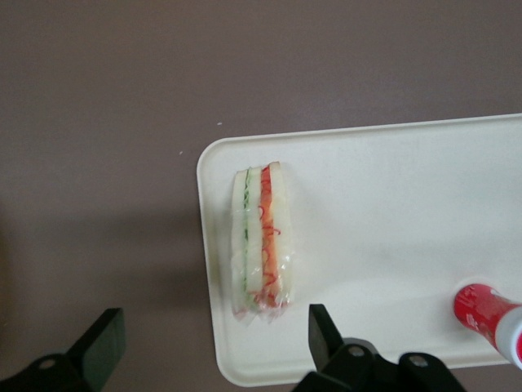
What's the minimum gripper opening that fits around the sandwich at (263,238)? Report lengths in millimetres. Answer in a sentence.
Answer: Measured across, the sandwich at (263,238) comes to 51 millimetres.
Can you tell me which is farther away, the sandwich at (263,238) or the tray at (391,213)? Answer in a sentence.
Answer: Checking the sandwich at (263,238) against the tray at (391,213), the farther from the camera turns out to be the tray.
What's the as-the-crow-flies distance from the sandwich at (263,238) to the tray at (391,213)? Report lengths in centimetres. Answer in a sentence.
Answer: A string stretched from the sandwich at (263,238) to the tray at (391,213) would measure 16 centimetres.
